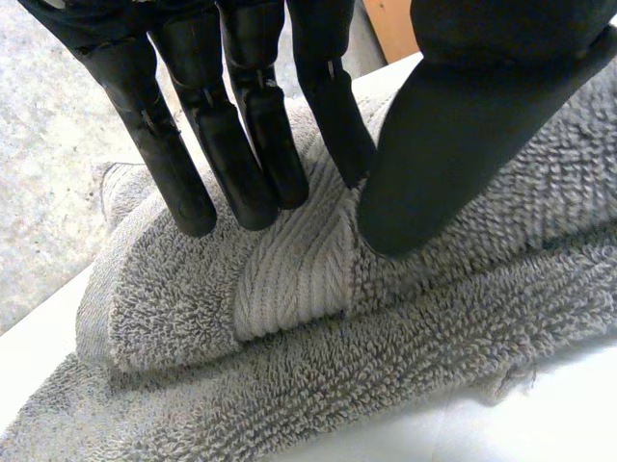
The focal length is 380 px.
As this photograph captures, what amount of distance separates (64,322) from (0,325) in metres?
0.16

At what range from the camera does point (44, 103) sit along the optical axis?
20.23 inches

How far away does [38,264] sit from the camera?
49.1 cm

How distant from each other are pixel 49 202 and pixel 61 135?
9.8cm

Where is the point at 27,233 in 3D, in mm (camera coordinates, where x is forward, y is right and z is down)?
(485, -365, -1)

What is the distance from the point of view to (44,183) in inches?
19.88

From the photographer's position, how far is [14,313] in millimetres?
468

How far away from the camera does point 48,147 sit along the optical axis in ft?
1.68

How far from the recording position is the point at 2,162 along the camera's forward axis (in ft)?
1.55

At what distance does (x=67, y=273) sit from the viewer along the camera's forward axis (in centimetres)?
51.4

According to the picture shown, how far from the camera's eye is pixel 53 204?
0.51m

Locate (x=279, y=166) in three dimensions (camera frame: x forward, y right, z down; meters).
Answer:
(0.127, -0.010, -0.023)

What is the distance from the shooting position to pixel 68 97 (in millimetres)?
536

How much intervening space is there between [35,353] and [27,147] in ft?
0.98

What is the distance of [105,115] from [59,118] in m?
0.07

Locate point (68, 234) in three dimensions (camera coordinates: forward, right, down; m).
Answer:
(0.520, -0.333, 0.000)

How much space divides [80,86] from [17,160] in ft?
0.47
